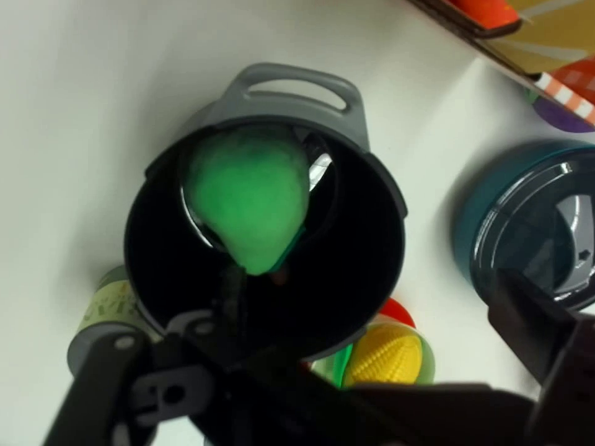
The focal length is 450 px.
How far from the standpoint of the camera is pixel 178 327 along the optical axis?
11.6cm

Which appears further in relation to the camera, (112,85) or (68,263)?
(68,263)

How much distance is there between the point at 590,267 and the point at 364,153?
183 millimetres

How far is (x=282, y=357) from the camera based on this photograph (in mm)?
97

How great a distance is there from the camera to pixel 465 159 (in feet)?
0.889

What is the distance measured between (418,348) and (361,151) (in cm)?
12.8

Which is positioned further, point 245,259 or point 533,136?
point 533,136

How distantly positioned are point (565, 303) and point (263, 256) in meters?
0.191

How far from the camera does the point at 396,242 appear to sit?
0.188 metres

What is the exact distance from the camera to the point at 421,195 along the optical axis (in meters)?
0.275

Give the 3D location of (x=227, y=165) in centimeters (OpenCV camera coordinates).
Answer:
(-2.8, -2.3, 18.1)

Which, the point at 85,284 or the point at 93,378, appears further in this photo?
the point at 85,284

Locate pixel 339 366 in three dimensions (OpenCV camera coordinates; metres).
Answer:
(0.024, 0.082, 0.259)

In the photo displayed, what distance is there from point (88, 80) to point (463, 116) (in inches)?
7.89

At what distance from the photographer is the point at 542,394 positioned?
3.43 inches

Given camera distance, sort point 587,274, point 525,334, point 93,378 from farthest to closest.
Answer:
point 587,274 > point 525,334 > point 93,378

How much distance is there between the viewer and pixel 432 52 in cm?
24.4

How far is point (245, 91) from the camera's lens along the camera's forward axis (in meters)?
0.159

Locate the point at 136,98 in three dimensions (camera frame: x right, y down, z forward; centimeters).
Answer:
(-8.2, -6.3, 22.8)

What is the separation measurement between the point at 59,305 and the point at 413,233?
0.218 metres

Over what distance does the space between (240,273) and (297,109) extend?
6.1 centimetres

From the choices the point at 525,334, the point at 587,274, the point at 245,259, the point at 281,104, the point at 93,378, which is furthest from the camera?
the point at 587,274

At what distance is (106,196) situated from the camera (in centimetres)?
24.4
